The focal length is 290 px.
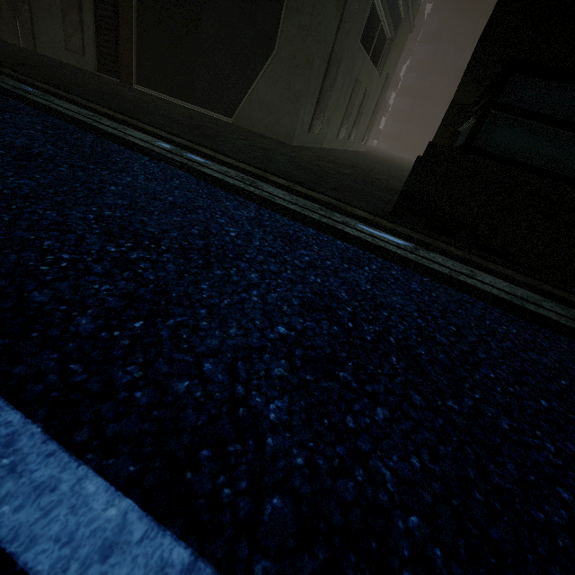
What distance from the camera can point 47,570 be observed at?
575mm

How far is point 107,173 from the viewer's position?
8.20 feet

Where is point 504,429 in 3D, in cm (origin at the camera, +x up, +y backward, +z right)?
(-62, -126, 95)

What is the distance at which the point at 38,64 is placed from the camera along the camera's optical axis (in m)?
7.67

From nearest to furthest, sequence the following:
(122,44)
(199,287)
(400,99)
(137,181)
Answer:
(199,287) < (137,181) < (122,44) < (400,99)

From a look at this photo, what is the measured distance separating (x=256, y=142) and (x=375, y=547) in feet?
24.1

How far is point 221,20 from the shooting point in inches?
319

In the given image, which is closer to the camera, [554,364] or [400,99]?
[554,364]

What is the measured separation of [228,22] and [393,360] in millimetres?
10459

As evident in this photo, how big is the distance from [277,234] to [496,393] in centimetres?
180

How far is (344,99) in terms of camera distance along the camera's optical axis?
1091 centimetres

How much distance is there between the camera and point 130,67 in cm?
977

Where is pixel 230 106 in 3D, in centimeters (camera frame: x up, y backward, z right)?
(563, -895, -178)

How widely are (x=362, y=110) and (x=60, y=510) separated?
643 inches

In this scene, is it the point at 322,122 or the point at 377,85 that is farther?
the point at 377,85

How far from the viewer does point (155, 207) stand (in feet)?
7.16

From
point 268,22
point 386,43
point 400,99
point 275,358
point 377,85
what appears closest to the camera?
point 275,358

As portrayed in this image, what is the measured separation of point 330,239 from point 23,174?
7.81ft

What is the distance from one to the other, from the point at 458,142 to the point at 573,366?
5.49 meters

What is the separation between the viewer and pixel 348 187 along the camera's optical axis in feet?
16.7

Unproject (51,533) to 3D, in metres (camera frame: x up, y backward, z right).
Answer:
(-0.53, -0.62, -0.51)

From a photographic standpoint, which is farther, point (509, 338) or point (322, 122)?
point (322, 122)

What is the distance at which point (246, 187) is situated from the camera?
134 inches
